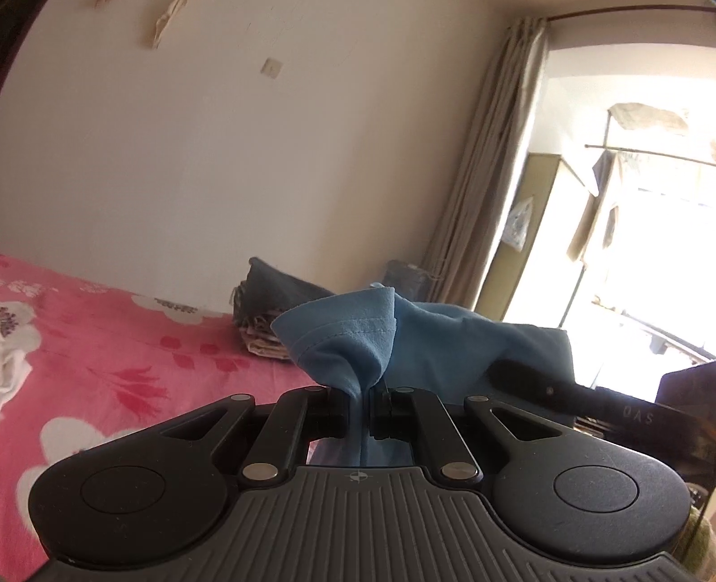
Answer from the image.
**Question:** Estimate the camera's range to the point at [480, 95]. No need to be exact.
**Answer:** Approximately 1.6 m.

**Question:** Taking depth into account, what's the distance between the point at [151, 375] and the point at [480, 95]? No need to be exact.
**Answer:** That's roughly 1.9 m.

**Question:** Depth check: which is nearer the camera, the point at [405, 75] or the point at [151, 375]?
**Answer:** I'd say the point at [151, 375].

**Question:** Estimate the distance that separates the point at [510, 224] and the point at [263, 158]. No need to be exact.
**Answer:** roughly 1.3 m

